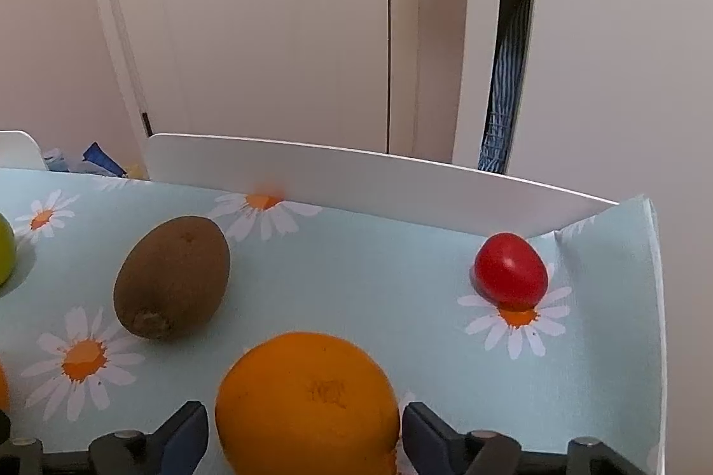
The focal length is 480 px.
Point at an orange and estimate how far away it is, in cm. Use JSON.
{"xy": [303, 411], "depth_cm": 11.8}
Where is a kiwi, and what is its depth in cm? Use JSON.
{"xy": [173, 279], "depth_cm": 18.6}
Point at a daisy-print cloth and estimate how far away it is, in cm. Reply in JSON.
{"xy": [554, 371], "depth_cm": 17.6}
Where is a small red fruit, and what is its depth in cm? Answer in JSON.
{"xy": [512, 276], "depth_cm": 19.0}
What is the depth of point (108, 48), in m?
1.162
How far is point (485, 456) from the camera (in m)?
0.085
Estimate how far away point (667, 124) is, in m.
0.203
